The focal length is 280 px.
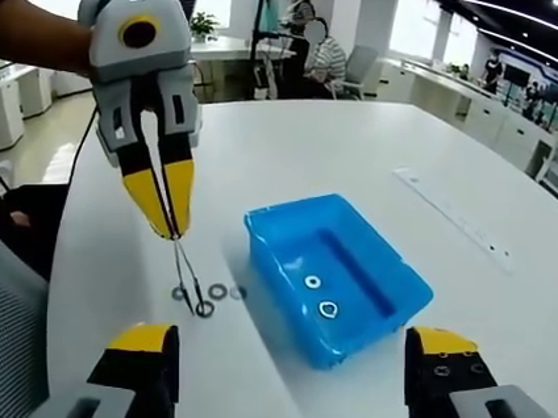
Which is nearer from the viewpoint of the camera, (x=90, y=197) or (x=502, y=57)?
(x=90, y=197)

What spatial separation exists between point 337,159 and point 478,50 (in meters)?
7.089

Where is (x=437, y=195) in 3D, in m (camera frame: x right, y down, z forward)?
(0.296, -0.026, 0.461)

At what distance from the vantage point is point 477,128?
6.633 ft

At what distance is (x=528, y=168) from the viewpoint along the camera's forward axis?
1638mm

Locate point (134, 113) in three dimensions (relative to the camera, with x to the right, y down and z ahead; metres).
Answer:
(-0.106, -0.069, 0.176)

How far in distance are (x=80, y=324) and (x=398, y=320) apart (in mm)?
290

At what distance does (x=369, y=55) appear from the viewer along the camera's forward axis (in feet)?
6.933

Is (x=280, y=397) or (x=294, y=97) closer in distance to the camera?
(x=280, y=397)

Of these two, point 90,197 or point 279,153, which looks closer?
point 90,197

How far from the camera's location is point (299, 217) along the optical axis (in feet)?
1.041

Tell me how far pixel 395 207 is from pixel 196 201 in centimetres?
30.2

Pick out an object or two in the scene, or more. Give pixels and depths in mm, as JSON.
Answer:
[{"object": "thin tweezers", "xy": [188, 271], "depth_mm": 280}]

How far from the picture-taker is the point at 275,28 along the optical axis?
1593 millimetres

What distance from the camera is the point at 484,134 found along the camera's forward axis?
77.04 inches

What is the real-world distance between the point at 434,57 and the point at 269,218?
627.8 centimetres

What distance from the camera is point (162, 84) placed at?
18.2cm

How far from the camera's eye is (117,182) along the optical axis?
0.391 m
